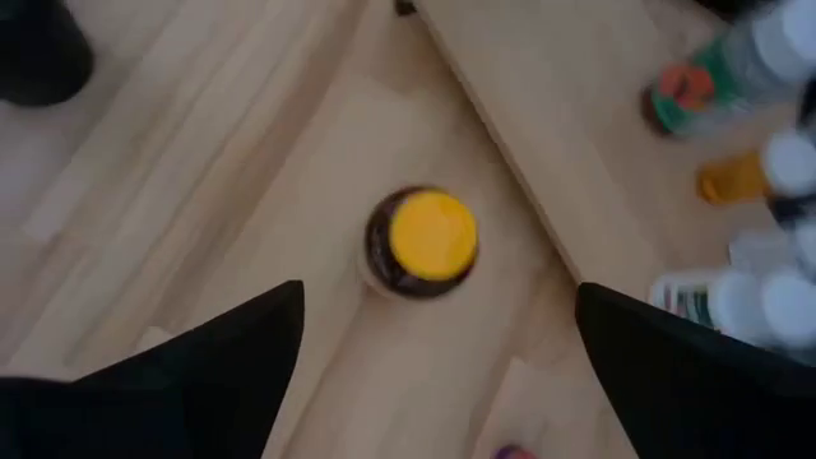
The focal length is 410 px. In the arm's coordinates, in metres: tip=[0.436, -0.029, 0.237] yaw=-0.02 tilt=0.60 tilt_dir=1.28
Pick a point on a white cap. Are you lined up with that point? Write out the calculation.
White cap: pixel (788, 154)
Spot straight below the gripper: (373, 321)
Error right in the picture ≈ 0.290 m
Error up in the picture ≈ 0.116 m
Picture right, in the arm's axes = (cos(yaw), sin(yaw)) = (cos(-0.02), sin(-0.02)) = (1.000, -0.020)
Picture up, in the arm's axes = (-sin(yaw), cos(yaw)) = (0.020, 1.000)
Move = error right * picture right + error up * picture up = 0.290 * (1.000, -0.020) + 0.116 * (0.020, 1.000) = (0.292, 0.110) m
Target = tip + move = (0.436, -0.029) + (0.292, 0.110) = (0.728, 0.081) m
Distance to move = sqrt(0.292^2 + 0.110^2) = 0.312 m
Lined up (within 0.02 m)? 0.312 >= 0.02, so no
